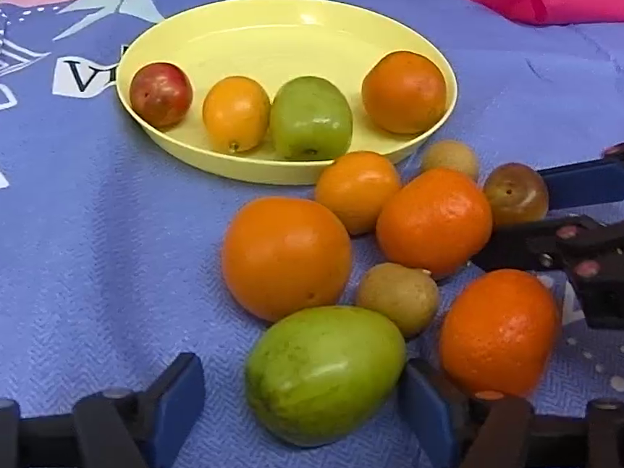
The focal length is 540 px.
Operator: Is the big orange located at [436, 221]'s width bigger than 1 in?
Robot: Yes
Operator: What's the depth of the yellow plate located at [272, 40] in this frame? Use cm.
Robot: About 33.9 cm
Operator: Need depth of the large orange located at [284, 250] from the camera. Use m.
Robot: About 0.168 m
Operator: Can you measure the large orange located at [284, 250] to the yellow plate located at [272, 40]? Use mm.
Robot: About 218 mm
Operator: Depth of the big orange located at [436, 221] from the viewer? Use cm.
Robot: About 18.1 cm
